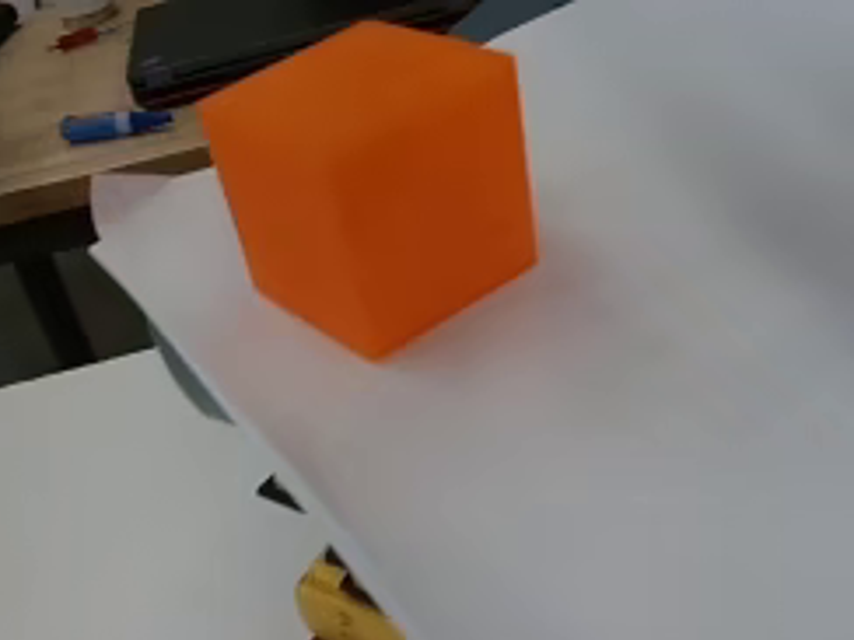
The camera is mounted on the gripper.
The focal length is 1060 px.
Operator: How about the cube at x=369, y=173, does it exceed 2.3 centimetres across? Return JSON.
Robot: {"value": true}
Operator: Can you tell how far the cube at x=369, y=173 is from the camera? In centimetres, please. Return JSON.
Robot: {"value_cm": 16.7}
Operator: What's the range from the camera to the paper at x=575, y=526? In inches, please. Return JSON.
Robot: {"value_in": 5.9}
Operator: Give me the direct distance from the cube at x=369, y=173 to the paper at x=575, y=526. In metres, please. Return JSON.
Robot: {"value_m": 0.063}
